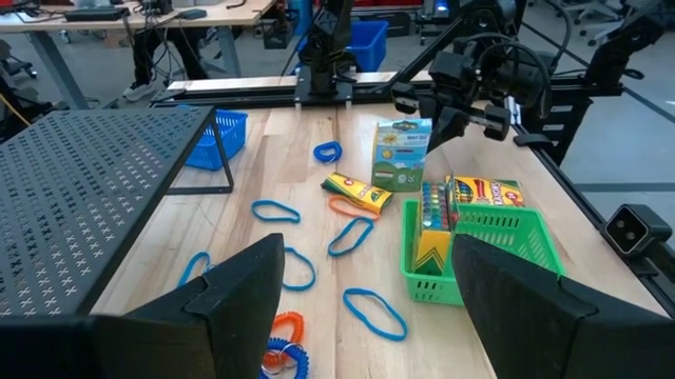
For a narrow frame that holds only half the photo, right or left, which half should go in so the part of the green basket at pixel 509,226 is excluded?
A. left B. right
A
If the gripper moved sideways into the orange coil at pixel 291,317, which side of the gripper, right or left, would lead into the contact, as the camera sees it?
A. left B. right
A
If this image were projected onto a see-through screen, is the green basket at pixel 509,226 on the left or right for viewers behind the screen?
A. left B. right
A
